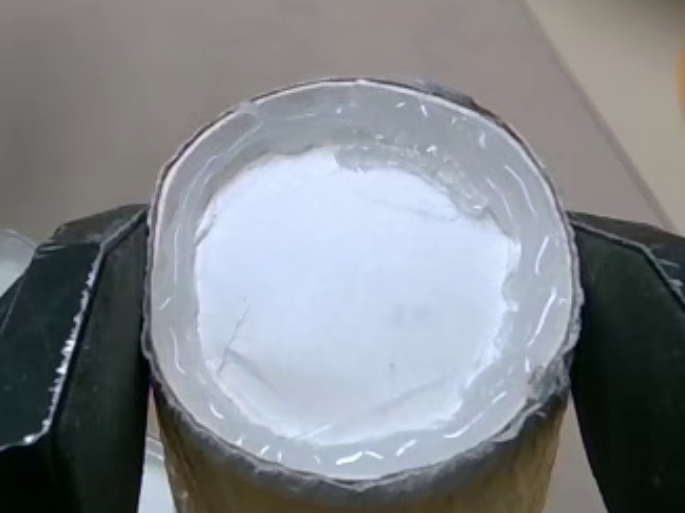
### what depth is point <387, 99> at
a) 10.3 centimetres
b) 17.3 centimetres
a)

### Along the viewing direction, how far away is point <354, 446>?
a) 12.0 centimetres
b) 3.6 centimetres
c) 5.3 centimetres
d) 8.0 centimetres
d)

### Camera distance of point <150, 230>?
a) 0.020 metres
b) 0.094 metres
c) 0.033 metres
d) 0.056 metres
b)

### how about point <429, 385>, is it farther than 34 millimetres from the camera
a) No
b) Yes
b)

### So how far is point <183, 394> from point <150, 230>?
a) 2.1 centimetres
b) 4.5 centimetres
a)

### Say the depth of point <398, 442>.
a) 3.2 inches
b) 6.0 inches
a)

